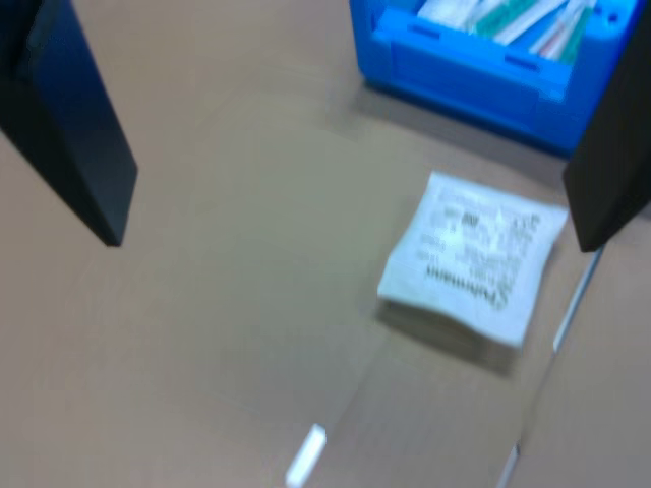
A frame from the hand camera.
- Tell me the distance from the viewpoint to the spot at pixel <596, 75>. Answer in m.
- Approximately 0.30 meters
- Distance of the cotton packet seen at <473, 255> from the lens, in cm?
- Approximately 32 centimeters
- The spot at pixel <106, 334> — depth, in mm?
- Approximately 335 millimeters
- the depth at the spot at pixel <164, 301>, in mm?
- Approximately 344 millimeters
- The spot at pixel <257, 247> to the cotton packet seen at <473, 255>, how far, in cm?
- Approximately 12 centimeters
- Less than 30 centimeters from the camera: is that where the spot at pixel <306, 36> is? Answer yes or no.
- No
